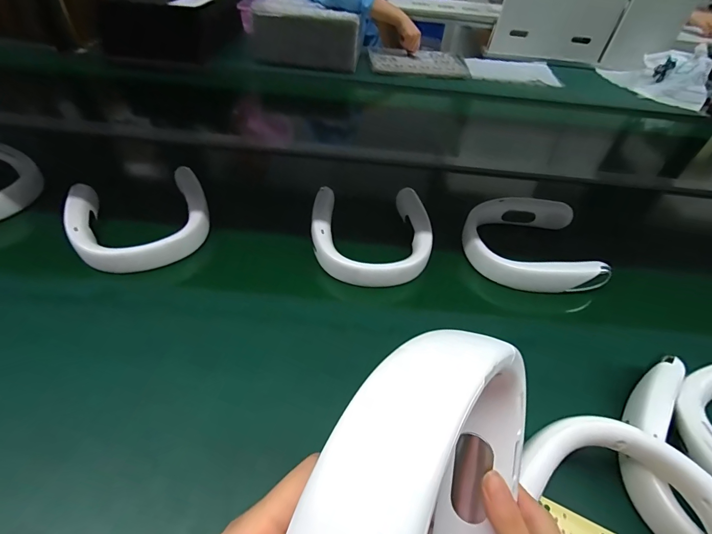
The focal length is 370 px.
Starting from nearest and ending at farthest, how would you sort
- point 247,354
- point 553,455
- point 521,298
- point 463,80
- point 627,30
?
point 553,455
point 247,354
point 521,298
point 463,80
point 627,30

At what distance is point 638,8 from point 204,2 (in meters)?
1.544

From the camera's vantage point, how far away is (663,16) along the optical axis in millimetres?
1330

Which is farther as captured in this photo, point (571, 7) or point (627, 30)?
point (627, 30)

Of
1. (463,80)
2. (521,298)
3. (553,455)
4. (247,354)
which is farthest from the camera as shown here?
(463,80)

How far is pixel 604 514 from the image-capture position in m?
0.371

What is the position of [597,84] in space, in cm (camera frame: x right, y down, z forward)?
(83.4, -63.1, 126.2)

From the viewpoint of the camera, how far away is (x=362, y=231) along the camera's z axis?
1923 millimetres

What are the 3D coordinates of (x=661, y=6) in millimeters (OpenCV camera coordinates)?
(1103, -942, 1320)

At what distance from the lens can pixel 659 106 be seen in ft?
3.799

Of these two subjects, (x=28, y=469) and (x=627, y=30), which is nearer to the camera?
(x=28, y=469)

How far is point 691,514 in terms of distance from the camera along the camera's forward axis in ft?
1.026

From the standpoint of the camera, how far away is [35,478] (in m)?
0.335

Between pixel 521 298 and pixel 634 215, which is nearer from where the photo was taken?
pixel 521 298

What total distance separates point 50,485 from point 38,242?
52.2 centimetres

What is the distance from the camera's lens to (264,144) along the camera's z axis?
66.99 inches

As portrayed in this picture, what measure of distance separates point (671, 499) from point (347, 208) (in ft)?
5.501

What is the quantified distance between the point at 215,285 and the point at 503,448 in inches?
17.84

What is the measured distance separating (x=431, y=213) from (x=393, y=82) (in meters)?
0.720

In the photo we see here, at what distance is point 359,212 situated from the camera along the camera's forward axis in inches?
74.27

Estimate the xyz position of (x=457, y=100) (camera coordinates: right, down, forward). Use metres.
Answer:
(0.421, -0.691, 1.517)

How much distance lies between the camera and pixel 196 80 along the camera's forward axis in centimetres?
131.0

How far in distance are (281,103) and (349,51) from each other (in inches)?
12.00
